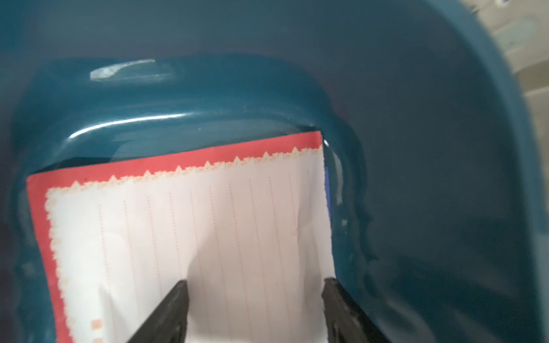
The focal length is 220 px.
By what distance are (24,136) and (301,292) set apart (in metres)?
0.128

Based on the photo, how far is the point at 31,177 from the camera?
0.083 meters

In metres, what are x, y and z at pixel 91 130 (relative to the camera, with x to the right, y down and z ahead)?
(-0.079, -0.017, 0.089)

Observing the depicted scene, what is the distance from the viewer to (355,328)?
7.0cm

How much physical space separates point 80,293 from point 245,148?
0.096 m

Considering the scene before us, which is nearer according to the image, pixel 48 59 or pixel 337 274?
pixel 48 59

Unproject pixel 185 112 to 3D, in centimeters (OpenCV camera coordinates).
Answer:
(-4.0, -2.5, 9.6)

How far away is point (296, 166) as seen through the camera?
0.340 feet

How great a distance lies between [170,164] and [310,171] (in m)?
0.065

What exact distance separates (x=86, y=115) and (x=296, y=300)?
120 millimetres

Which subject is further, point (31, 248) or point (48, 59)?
point (31, 248)

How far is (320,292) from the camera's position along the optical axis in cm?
10.7

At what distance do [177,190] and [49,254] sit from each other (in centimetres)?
6.1

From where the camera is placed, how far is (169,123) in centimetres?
9.5

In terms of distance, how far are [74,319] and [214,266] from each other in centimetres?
6.5

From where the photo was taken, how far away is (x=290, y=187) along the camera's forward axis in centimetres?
10.3

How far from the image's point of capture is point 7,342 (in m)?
0.083

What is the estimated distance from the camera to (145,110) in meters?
0.091

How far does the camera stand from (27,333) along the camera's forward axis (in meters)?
0.088

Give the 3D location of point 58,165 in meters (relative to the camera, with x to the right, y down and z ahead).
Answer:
(-0.092, -0.002, 0.086)
